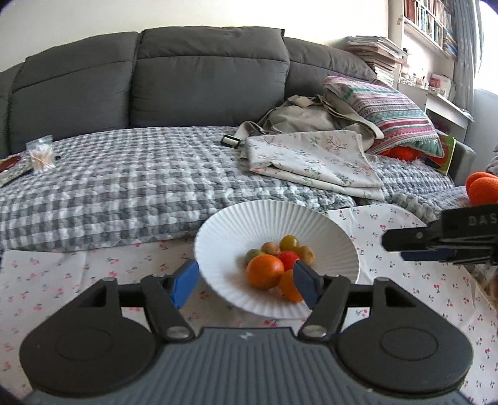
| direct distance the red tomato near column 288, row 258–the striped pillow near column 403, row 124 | 58.8 cm |
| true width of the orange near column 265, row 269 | 3.9 cm |
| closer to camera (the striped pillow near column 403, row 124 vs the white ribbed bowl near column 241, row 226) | the white ribbed bowl |
